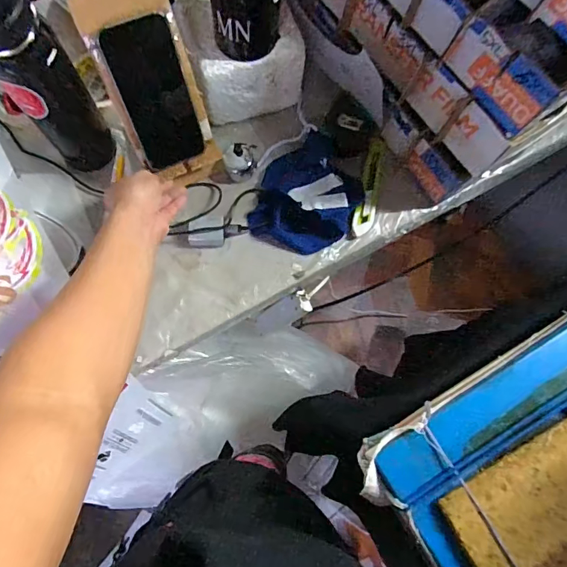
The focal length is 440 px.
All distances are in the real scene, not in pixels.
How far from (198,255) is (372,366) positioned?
2.868 ft

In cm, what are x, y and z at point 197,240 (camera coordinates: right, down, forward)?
(-11.9, -5.8, 60.0)

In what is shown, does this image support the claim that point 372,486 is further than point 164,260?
No

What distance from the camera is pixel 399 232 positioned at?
0.65 metres

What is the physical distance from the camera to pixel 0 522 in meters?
0.18

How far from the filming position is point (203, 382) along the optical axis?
762 mm

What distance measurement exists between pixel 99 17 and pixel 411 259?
4.046ft

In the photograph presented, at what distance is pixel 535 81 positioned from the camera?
1.448ft

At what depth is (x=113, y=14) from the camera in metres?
0.47

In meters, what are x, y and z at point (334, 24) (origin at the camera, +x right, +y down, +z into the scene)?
(0.070, -0.363, 0.639)

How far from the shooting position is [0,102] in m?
0.61

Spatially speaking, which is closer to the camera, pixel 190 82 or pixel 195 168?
pixel 190 82

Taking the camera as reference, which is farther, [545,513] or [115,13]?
[115,13]

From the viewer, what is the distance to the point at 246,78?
593 mm

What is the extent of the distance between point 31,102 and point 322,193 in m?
0.36

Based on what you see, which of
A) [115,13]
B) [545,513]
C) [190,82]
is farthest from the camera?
[190,82]

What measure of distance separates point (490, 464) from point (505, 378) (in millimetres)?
79

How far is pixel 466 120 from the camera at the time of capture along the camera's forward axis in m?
0.54

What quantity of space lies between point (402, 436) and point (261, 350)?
1.289 feet

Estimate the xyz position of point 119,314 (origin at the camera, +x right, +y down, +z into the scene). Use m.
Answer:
(-0.141, 0.027, 0.370)

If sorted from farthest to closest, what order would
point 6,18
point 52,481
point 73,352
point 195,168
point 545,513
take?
point 195,168
point 6,18
point 545,513
point 73,352
point 52,481

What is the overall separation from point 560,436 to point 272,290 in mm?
358

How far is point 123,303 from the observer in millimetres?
381
